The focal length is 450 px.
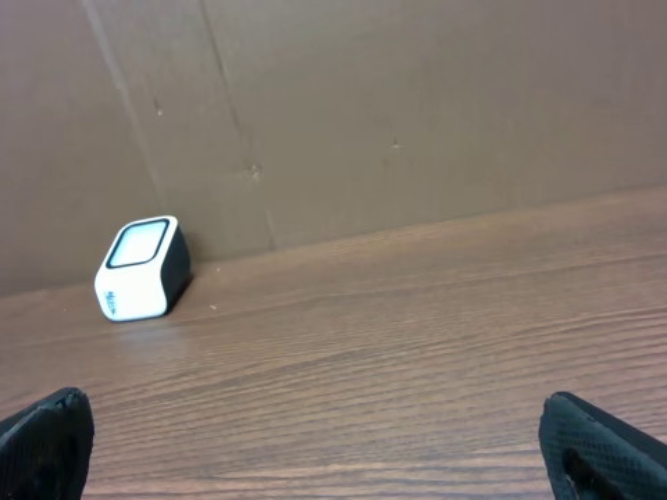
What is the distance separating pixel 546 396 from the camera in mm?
318

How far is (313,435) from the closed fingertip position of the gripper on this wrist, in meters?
0.259

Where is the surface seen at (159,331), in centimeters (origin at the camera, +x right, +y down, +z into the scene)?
(-20.2, 9.4, 51.9)

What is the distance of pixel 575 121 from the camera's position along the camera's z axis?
1.794 feet

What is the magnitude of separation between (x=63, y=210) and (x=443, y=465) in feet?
2.086

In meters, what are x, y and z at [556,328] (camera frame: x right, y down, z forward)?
(0.186, 0.065, 0.377)

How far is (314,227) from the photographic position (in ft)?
2.095

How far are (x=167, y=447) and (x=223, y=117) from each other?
400 millimetres

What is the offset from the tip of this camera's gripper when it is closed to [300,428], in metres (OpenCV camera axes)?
(-0.023, 0.100, 0.245)

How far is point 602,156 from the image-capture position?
56.2cm

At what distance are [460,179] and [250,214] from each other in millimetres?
290

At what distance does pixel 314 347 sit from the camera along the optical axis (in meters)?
0.427

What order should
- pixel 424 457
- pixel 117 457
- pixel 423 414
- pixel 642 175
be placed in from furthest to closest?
pixel 642 175 → pixel 117 457 → pixel 423 414 → pixel 424 457

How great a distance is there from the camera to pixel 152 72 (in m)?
0.561

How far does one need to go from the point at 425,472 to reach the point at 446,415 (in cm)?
4.9

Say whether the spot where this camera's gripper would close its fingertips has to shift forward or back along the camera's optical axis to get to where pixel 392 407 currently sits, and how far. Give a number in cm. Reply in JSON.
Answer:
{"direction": "forward", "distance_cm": 24.4}

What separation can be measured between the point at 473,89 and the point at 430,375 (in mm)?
355

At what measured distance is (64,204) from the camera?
25.91 inches

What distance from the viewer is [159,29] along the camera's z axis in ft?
1.763

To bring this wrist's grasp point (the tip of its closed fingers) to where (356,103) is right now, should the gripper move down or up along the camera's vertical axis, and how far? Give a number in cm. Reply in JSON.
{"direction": "up", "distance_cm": 21.7}

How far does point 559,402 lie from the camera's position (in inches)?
3.51

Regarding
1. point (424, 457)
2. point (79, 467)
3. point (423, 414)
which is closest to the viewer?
point (79, 467)

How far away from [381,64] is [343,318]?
304 millimetres

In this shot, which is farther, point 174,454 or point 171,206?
point 171,206

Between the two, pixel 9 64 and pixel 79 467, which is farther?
pixel 9 64

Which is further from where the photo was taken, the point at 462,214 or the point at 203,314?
the point at 462,214

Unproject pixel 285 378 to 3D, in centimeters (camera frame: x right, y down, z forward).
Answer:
(-4.2, 11.3, 39.5)
